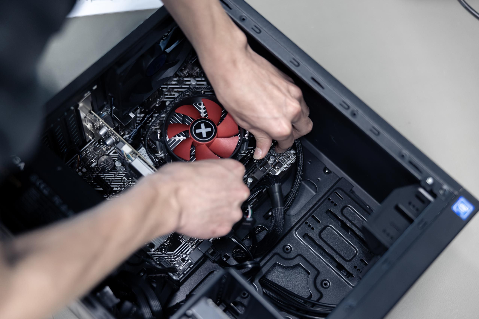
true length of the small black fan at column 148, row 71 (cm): 11.6
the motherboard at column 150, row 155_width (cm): 22.3
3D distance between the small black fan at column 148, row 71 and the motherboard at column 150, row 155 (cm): 10.1
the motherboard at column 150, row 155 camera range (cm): 81.7
